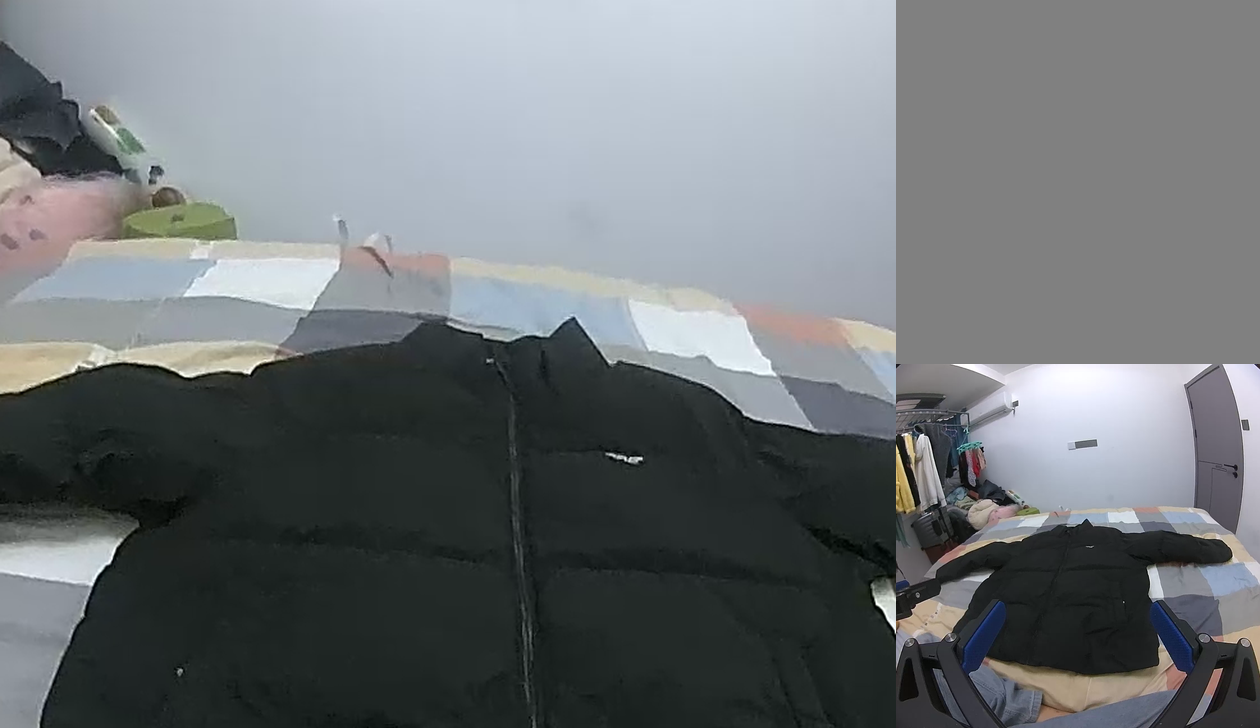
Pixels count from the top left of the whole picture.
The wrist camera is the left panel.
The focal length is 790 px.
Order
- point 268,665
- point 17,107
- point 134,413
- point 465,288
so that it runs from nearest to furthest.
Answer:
point 268,665 < point 134,413 < point 465,288 < point 17,107

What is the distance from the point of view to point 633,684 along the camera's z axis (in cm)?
44.5

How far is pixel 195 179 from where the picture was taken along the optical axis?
2.057 m

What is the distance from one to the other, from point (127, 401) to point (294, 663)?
31.2cm

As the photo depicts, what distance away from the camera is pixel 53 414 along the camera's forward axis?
0.617 m

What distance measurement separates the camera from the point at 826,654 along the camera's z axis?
48.8 centimetres

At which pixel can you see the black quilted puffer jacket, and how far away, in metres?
[466, 711], 0.424 metres

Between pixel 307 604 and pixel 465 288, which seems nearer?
pixel 307 604

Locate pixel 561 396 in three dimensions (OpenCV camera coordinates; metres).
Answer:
(0.113, 0.031, 0.785)

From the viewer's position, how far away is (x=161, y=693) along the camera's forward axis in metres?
0.426

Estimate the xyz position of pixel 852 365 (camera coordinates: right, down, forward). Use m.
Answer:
(0.582, -0.023, 1.040)

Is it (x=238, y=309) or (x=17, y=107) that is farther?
(x=17, y=107)

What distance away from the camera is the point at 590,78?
191.0cm

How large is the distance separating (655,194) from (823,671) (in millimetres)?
1711

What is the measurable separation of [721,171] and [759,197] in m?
0.127

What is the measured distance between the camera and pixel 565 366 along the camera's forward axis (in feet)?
2.724

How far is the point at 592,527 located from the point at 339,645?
0.226 meters

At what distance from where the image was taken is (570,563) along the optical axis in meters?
0.556
